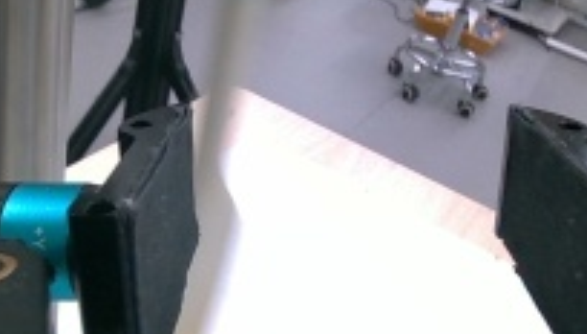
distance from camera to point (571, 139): 8.9 centimeters
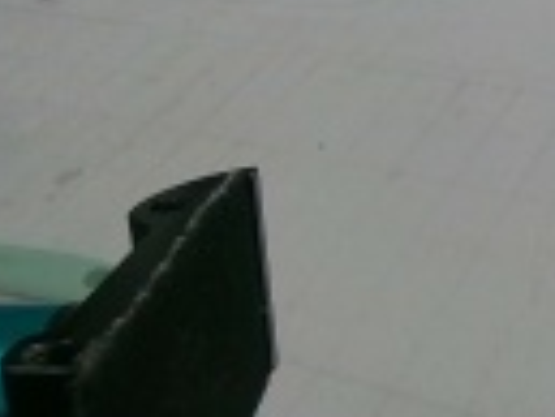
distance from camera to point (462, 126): 28.5 centimeters
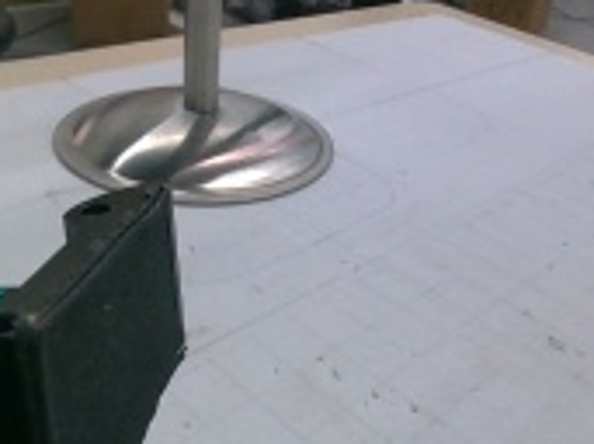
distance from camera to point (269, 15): 265.1 centimeters
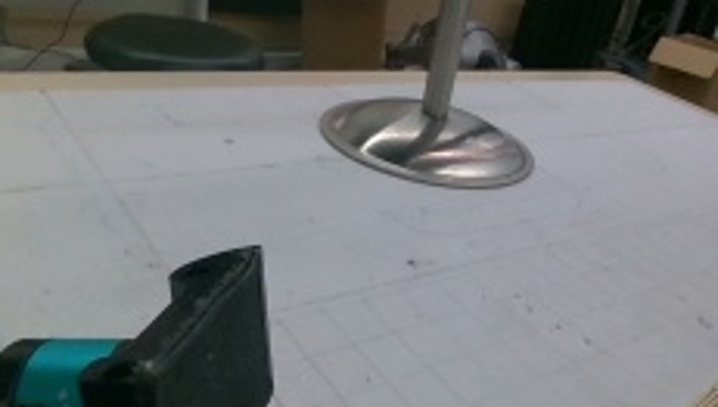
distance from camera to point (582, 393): 25.3 centimeters
